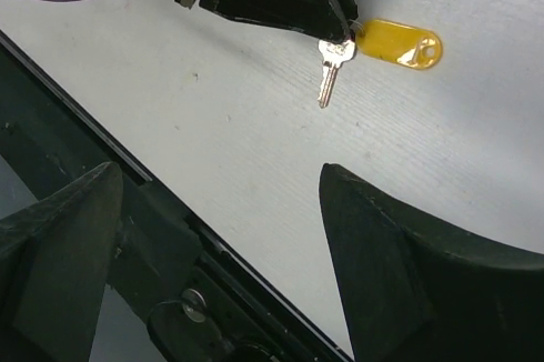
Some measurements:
the yellow key seen at [401, 44] estimated length: 0.049 metres
the yellow key seen at [401, 44] aperture needed: 0.022 metres
distance camera to the yellow key seen at [401, 44]: 0.248 metres
